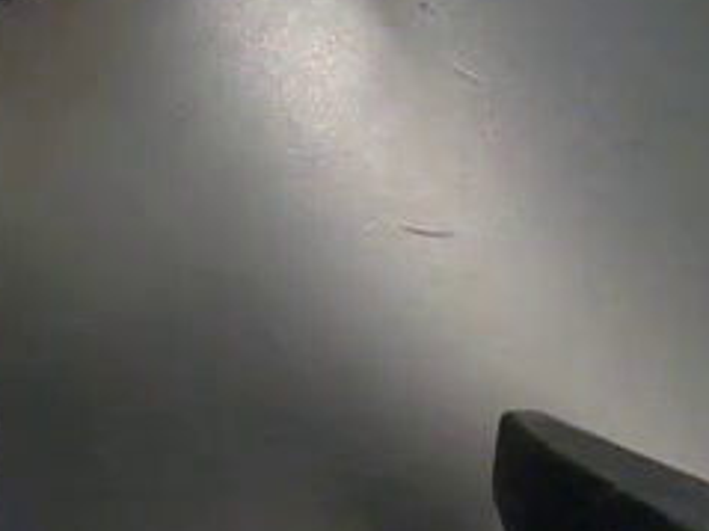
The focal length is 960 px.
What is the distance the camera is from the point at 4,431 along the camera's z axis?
0.717 ft

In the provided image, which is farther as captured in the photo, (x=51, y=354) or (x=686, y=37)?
(x=686, y=37)

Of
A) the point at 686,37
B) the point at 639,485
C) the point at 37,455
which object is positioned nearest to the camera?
the point at 639,485

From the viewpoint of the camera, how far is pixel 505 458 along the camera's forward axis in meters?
0.113

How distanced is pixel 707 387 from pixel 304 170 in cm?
10.3

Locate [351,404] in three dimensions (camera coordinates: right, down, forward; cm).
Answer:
(-0.1, 3.2, 22.8)

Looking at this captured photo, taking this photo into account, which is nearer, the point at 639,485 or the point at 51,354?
the point at 639,485

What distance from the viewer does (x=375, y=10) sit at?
0.234 metres

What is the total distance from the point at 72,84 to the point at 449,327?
0.347 feet

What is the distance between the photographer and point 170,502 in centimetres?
22.2

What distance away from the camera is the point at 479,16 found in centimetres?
23.7

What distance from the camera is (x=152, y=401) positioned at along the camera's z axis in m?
0.223

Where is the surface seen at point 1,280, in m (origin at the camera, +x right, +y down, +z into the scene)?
(-0.084, 0.003, 0.221)

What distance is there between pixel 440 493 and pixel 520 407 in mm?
27

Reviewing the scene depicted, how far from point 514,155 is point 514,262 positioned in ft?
0.081

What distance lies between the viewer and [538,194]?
0.772 ft

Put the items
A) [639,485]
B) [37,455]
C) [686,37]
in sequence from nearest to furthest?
[639,485]
[37,455]
[686,37]

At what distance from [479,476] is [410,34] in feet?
0.339

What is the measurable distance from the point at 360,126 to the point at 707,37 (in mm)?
81

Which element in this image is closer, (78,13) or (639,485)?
(639,485)

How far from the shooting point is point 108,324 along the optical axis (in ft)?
0.731

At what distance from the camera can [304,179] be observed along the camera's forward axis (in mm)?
230

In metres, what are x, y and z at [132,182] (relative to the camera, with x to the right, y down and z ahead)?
(-0.053, -0.020, 0.226)
